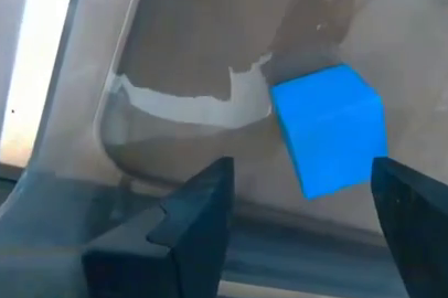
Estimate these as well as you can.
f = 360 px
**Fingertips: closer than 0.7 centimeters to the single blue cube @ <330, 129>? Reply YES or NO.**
NO

